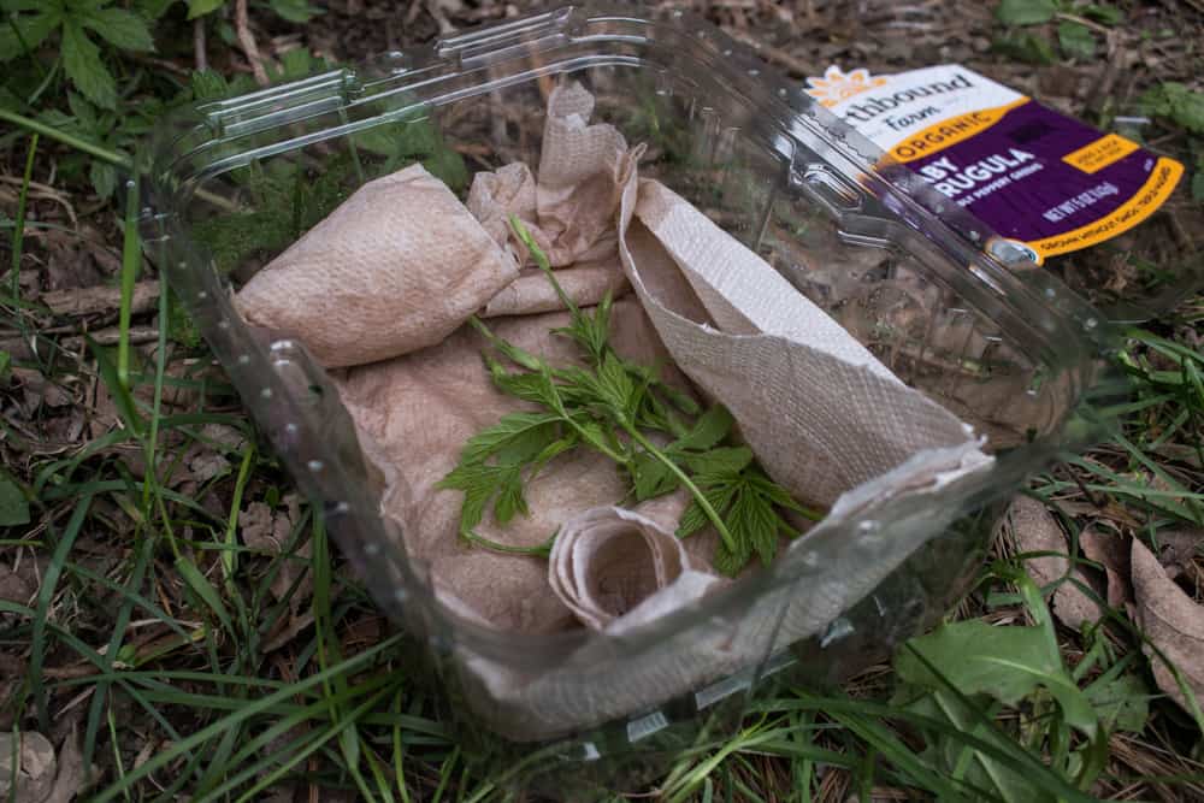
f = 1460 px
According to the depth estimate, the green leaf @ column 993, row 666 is 0.36 metres from the camera.
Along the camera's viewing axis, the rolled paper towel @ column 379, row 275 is 0.38 metres out.
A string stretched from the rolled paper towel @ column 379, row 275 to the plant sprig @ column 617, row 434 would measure 0.08 metres.
